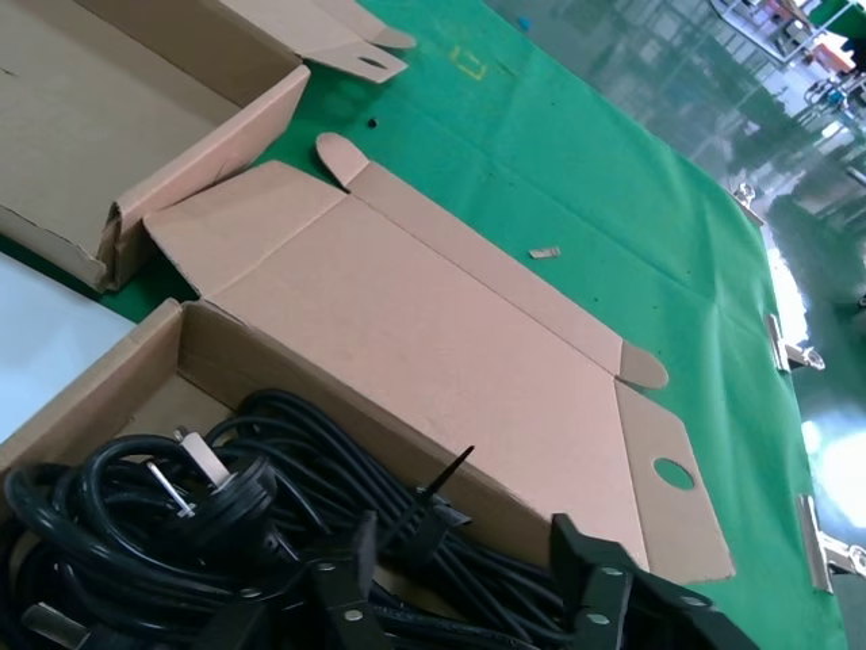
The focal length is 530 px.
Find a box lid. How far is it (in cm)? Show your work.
Location: (371, 283)
Edge pixels: (221, 184), (710, 506)
Apparent size = √((710 − 221)² + (506 − 184)²) = 585 px
Real size ≈ 32.3 cm
Depth = focal length × real size ÷ apparent size = 530 × 32.3 ÷ 585 = 29.3 cm
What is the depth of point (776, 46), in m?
5.330
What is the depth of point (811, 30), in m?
5.117
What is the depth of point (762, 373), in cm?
50.9
